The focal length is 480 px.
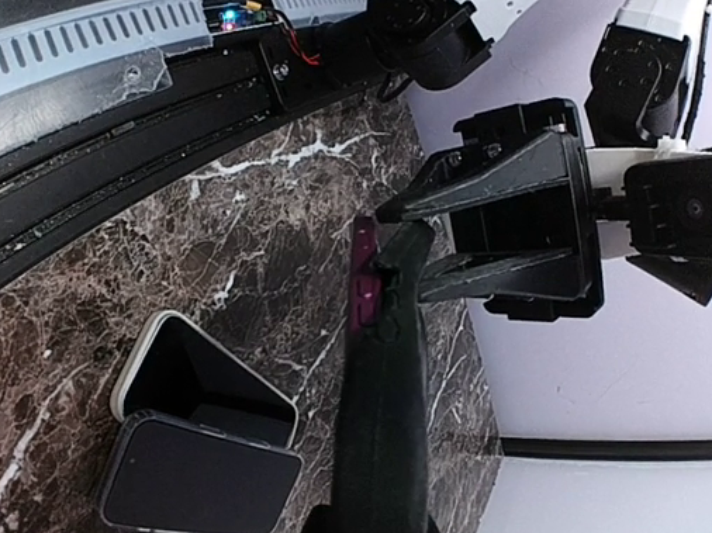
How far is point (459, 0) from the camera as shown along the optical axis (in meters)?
0.336

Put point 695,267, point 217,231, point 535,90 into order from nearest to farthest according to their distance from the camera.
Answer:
1. point 695,267
2. point 217,231
3. point 535,90

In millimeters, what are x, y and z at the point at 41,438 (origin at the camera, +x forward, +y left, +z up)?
(204, 165, -88)

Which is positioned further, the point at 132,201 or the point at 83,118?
the point at 132,201

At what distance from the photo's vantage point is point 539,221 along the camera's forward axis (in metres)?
0.197

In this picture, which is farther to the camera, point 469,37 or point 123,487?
point 469,37

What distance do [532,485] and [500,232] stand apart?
76.3 cm

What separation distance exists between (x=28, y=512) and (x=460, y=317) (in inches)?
23.44

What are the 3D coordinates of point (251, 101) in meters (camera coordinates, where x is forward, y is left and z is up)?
(0.358, 0.082, 0.129)

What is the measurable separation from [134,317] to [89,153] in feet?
0.325

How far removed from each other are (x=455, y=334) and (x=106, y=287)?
0.512m

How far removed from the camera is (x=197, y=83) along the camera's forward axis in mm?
312

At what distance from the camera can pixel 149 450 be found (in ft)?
0.781

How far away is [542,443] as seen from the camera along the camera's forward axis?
84.9cm

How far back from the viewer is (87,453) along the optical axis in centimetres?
22.6

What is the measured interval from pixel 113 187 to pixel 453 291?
20.5 cm

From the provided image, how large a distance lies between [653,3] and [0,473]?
1.544 ft

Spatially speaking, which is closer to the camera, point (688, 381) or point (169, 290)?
point (169, 290)

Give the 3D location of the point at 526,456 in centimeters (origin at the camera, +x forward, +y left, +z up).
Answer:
(85.4, -33.4, -37.1)

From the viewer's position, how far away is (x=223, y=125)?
1.089 feet

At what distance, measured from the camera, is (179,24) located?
11.64 inches

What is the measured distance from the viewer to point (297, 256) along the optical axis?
395mm

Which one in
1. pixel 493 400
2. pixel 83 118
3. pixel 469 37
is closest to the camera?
pixel 83 118
